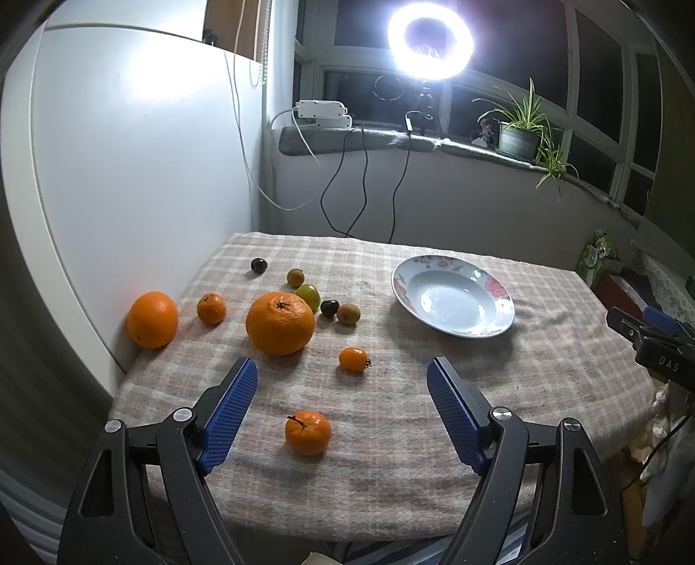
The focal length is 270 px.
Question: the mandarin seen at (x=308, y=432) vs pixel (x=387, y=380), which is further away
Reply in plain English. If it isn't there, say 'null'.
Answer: Of the mandarin seen at (x=308, y=432) and pixel (x=387, y=380), the one farther from the camera is pixel (x=387, y=380).

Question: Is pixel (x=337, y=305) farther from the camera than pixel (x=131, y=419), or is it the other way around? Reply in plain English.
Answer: Comparing pixel (x=337, y=305) with pixel (x=131, y=419), the object at greater depth is pixel (x=337, y=305).

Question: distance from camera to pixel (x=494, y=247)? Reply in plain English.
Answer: The distance from the camera to pixel (x=494, y=247) comes out to 762mm.

